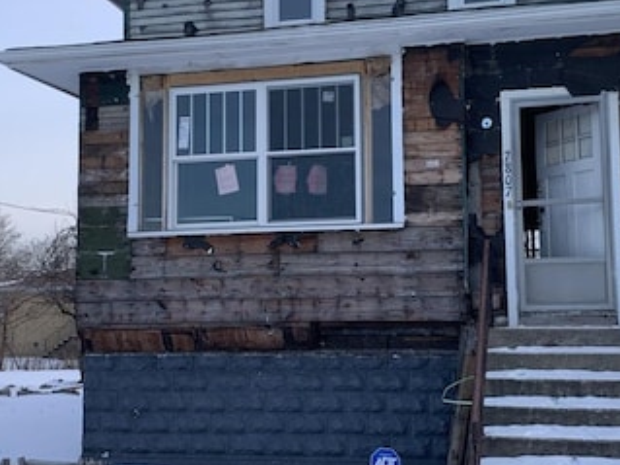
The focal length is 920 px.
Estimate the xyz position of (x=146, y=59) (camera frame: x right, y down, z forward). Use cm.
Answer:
(-171, -182, 963)

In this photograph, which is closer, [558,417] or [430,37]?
[558,417]

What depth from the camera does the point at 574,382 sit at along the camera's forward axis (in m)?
7.40

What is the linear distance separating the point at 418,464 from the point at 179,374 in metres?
2.66

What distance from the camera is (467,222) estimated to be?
29.6ft

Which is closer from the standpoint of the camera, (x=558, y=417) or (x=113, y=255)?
(x=558, y=417)

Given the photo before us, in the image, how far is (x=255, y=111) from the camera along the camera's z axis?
9.58m

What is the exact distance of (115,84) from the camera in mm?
10025

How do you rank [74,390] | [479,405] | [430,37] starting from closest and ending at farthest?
[479,405]
[430,37]
[74,390]

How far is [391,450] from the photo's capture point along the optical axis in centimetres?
840

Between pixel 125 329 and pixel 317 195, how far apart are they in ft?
8.23

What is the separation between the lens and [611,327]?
322 inches

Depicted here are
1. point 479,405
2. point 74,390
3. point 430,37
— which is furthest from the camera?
point 74,390

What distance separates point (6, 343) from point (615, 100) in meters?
36.8

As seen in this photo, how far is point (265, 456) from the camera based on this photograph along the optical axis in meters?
9.37

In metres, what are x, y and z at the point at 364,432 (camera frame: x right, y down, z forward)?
(0.54, 1.99, 9.12)

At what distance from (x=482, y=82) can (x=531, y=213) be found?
6.15ft

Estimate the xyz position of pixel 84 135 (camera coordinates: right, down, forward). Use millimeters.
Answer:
(-2470, -1067, 10091)

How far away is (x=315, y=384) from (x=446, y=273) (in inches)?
69.2

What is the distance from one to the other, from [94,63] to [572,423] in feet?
19.9

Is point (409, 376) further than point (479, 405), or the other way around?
point (409, 376)

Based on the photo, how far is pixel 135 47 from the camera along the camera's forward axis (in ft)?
31.2

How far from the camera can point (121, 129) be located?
393 inches
